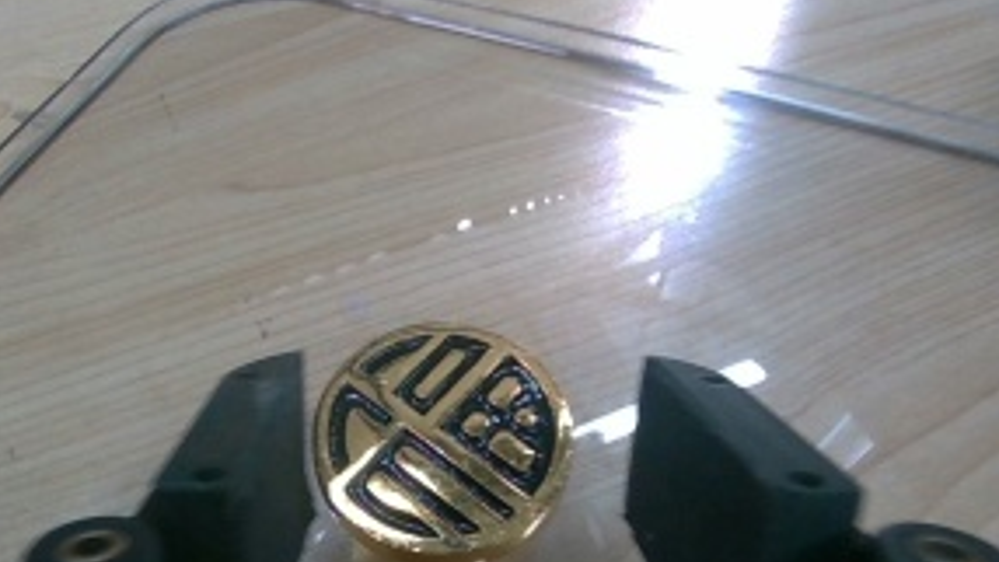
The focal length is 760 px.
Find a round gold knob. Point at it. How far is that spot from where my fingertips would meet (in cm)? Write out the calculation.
Where the fingertips would meet: pixel (466, 441), depth ≈ 11.4 cm
Round gold knob: pixel (445, 441), depth ≈ 9.6 cm
Forward = object depth - fingertip depth = 9.6 - 11.4 = -1.8 cm
Right of the fingertips ≈ -0.4 cm
Down from the fingertips ≈ -0.1 cm
Straight-line distance = √(forward² + right² + down²) = √((-1.8)² + (-0.4)² + (-0.1)²) = 1.8 cm
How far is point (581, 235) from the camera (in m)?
0.154
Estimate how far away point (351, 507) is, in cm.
9.1
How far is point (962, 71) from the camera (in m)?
0.173
